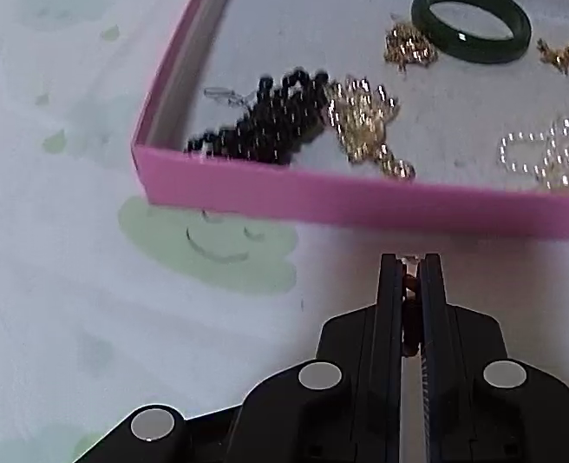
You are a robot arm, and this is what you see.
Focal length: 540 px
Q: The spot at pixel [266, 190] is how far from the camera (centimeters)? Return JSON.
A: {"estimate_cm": 18.4}
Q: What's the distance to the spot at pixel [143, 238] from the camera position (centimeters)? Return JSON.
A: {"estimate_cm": 19.2}
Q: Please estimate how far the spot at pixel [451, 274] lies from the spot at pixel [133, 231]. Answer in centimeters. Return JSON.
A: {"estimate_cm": 11.7}
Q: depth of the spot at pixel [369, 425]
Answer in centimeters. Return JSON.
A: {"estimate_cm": 7.2}
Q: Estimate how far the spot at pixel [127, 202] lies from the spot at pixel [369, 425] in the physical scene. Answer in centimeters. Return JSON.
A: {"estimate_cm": 15.2}
